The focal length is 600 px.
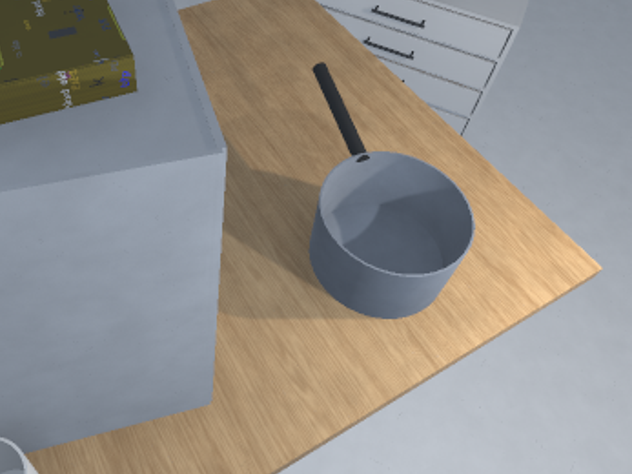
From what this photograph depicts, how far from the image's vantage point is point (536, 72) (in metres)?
2.634

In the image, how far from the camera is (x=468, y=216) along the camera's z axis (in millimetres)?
824

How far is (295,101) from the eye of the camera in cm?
105.6

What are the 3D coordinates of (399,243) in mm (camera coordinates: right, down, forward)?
(119, 7, 912)

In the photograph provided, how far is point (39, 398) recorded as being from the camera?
56.9 centimetres

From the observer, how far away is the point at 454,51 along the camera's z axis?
1.864m

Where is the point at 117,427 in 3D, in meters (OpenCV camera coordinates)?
(-0.229, 0.218, 0.700)

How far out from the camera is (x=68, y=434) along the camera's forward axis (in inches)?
26.32

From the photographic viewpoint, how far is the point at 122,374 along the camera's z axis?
58.9 cm

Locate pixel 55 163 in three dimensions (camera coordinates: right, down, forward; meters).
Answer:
(-0.157, -0.044, 0.346)

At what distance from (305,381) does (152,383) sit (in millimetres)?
213

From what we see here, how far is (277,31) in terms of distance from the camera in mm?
1161

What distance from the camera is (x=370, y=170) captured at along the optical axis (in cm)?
88.4
